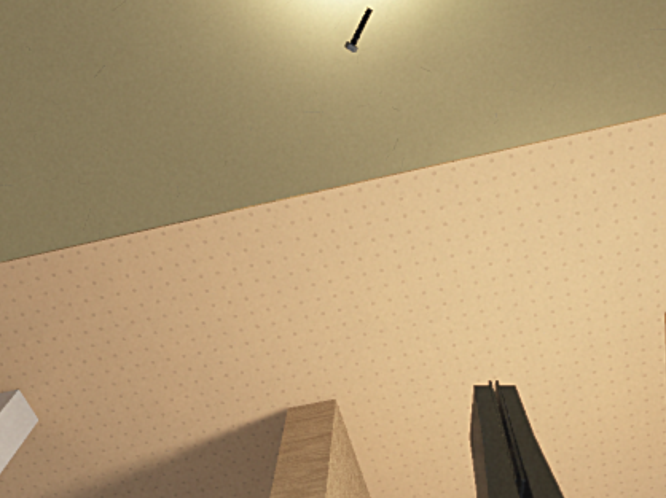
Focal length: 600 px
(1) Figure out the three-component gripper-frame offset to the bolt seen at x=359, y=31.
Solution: left 4.0 centimeters, up 4.6 centimeters, forward 29.9 centimeters
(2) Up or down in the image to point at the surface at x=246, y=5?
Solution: up
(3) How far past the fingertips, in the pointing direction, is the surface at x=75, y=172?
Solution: 30.6 centimeters
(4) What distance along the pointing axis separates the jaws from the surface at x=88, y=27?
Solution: 30.6 centimeters
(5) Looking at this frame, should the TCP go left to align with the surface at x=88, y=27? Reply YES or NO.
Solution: YES
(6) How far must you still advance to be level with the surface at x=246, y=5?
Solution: 30.6 centimeters
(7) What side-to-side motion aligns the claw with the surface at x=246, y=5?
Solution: left 11.4 centimeters
